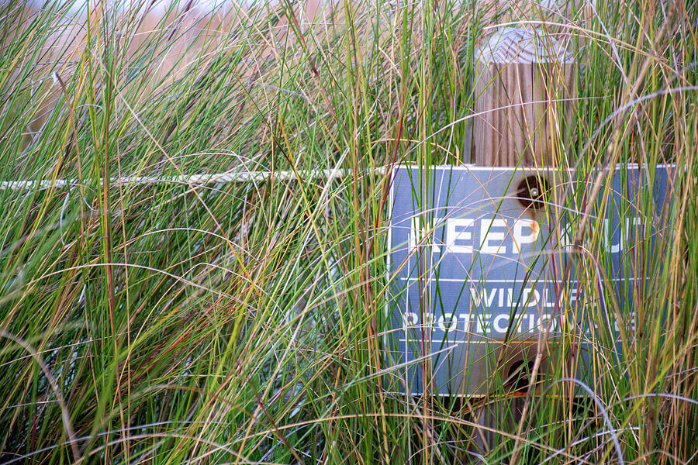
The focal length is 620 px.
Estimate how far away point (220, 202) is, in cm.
88.5
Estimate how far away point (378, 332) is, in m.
0.651
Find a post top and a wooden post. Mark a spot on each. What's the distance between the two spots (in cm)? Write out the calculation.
Post top: at (523, 47), depth ≈ 67.1 cm
Wooden post: at (520, 139), depth ≈ 67.4 cm
Difference in the image plane ≈ 10.0 cm
Depth difference = 67.4 - 67.1 = 0.3 cm
Distance = sqrt(difference in the image plane^2 + depth difference^2) = sqrt(10.0^2 + 0.3^2) = 10.0 cm
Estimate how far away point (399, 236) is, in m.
0.675
